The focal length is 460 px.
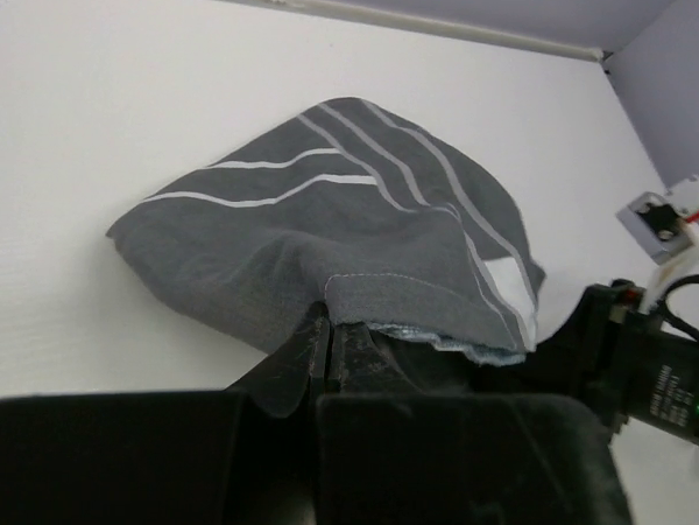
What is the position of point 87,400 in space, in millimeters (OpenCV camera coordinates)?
(-20, 11, 35)

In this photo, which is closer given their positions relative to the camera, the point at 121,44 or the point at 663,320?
the point at 663,320

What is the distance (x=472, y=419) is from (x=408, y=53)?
0.510 m

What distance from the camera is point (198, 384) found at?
27.8cm

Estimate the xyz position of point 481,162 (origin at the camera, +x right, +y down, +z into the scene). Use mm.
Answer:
(135, -102, 464)

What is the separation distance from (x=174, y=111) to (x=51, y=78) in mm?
80

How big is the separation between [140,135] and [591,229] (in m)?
0.454

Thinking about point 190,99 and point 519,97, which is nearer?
point 190,99

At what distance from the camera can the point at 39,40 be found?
322mm

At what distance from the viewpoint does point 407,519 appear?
1.14 inches

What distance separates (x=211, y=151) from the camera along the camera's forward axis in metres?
0.342

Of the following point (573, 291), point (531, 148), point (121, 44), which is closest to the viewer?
point (121, 44)

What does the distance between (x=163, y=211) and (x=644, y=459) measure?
1.478ft

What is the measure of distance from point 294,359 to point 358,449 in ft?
0.221

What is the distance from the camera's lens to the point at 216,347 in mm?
288

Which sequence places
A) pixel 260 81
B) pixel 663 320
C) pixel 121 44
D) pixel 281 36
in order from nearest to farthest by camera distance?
pixel 663 320
pixel 121 44
pixel 260 81
pixel 281 36

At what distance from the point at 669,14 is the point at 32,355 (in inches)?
32.69

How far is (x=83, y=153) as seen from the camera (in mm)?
303

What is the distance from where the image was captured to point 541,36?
2.009ft

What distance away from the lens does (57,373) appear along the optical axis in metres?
0.251

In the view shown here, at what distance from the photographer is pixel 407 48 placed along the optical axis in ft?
1.591

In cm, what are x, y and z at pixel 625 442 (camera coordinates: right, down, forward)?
(24.6, 16.1, 39.9)

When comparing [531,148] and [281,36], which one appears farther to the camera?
[531,148]
